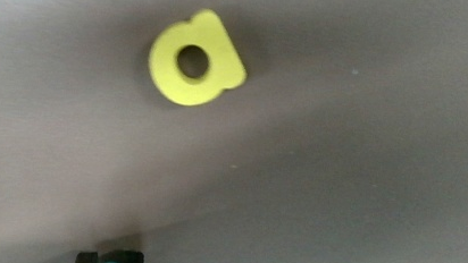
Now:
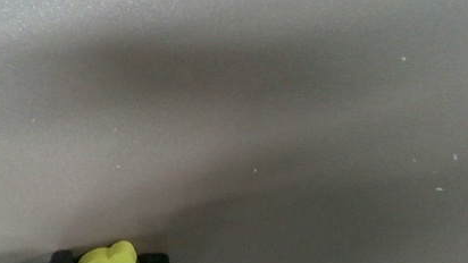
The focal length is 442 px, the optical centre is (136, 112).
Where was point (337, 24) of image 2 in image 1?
out of view
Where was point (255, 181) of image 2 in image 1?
out of view
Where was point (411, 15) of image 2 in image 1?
out of view
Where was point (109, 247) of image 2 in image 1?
[187, 19]
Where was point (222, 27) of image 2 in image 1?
out of view
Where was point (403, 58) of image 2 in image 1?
out of view
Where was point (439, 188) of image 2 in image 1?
out of view
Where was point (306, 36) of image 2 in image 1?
out of view
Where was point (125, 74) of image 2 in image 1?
out of view
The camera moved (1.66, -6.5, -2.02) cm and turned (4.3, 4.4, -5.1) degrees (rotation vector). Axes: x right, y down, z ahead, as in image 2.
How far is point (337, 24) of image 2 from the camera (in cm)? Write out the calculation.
Match in image 1: out of view, so can't triangulate
Depth by eye ≈ 13.8 cm
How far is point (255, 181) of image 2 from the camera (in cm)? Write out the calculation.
Match in image 1: out of view, so can't triangulate
Depth by eye ≈ 15.0 cm
